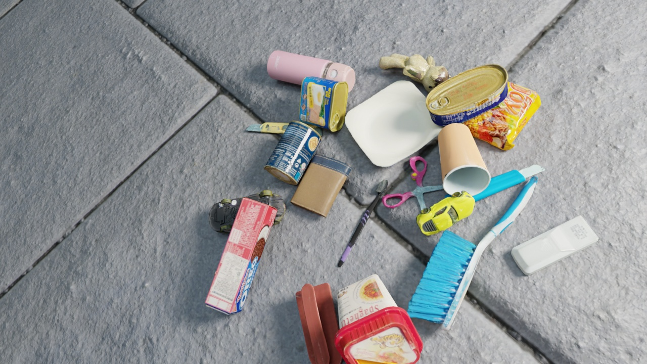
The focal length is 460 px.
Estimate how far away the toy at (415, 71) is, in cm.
95.3
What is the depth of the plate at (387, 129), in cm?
91.9
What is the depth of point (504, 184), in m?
0.806
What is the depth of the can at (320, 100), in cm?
96.1
